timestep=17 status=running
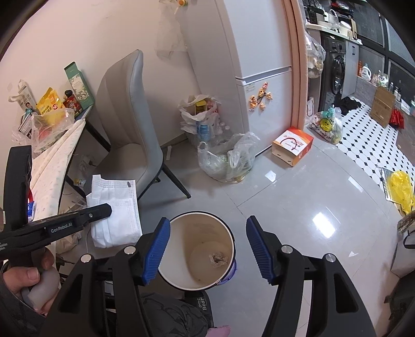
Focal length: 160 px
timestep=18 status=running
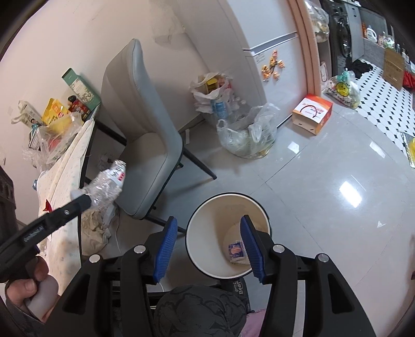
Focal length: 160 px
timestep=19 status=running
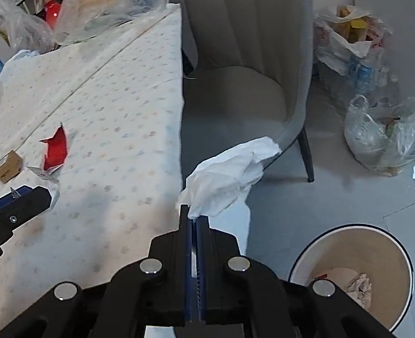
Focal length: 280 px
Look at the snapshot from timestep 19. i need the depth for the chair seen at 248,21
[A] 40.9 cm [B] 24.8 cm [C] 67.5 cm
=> [C] 67.5 cm
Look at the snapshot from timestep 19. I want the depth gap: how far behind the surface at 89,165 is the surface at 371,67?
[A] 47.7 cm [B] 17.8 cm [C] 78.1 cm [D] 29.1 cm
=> [A] 47.7 cm
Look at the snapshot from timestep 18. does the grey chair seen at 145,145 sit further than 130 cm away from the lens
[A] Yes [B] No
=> [B] No
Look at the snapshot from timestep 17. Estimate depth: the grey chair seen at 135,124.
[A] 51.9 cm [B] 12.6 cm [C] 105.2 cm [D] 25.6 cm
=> [A] 51.9 cm
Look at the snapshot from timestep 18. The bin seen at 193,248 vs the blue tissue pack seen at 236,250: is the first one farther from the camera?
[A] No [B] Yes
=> [A] No
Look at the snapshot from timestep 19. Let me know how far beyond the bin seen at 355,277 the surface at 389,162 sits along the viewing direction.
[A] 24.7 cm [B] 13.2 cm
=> [A] 24.7 cm
